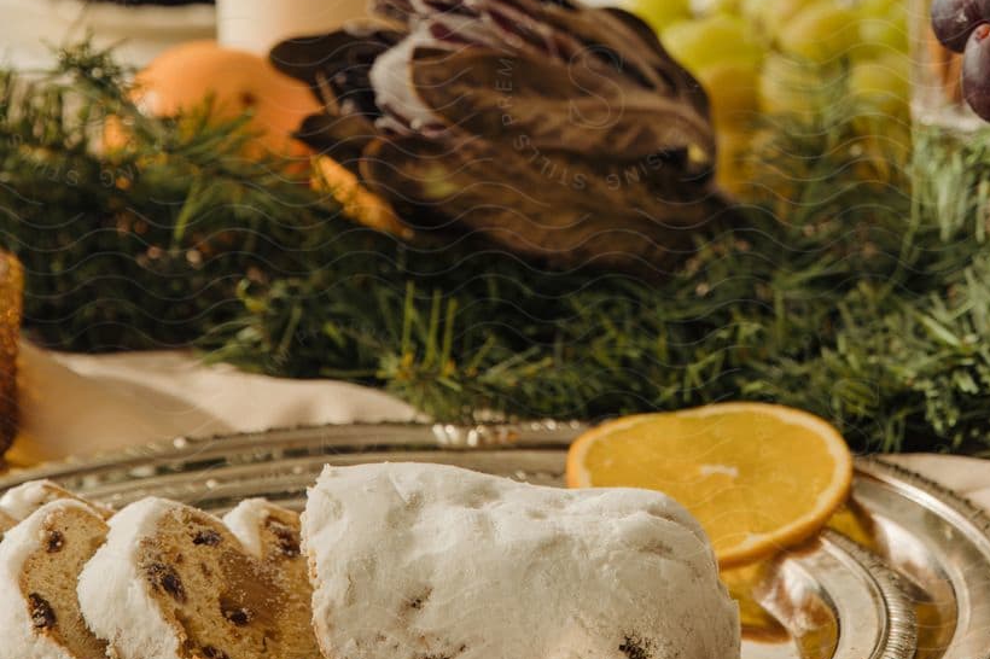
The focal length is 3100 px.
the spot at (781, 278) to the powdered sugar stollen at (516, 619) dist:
0.255 m.
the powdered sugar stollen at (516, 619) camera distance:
0.732 m.
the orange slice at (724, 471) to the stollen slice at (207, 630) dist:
0.176 m.
